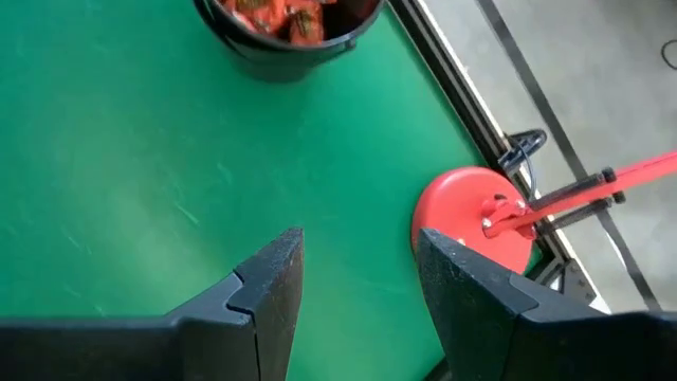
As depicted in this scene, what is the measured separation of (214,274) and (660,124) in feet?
7.875

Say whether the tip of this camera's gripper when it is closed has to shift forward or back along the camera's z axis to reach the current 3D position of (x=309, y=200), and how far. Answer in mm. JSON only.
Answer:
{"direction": "forward", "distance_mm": 241}

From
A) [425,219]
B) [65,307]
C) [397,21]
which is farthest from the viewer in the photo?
[397,21]

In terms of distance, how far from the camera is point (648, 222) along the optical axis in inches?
67.96

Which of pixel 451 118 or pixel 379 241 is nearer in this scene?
pixel 379 241

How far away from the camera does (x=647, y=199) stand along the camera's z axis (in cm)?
173.9

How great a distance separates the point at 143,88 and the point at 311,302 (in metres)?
0.256

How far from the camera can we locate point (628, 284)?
1652 mm

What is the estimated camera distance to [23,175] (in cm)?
28.0

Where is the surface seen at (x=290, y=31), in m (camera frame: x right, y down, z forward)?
(-0.045, -0.154, 0.336)

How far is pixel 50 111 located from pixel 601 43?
88.05 inches

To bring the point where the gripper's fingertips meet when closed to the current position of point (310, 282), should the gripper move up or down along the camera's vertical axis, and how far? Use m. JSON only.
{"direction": "down", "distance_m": 0.075}

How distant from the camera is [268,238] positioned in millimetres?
335

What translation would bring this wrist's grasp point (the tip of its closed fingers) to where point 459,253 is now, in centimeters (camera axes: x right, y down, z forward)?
(2.0, -0.3, -2.5)

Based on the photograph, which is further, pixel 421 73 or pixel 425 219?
pixel 421 73

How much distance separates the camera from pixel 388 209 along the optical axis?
1.232 ft

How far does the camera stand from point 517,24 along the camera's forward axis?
1565 millimetres

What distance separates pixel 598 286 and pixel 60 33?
204.2 cm

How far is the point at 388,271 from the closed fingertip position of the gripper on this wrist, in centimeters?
27.3

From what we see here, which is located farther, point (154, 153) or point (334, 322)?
point (334, 322)

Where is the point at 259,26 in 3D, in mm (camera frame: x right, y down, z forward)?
(-66, -139, 295)

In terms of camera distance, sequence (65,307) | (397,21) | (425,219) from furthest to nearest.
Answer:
(397,21) → (425,219) → (65,307)

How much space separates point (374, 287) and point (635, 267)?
195.9 centimetres

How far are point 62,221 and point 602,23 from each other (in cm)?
231.5

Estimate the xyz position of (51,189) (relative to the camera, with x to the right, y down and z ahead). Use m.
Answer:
(-0.239, 0.001, 0.285)

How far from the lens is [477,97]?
1.321ft

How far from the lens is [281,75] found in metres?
0.338
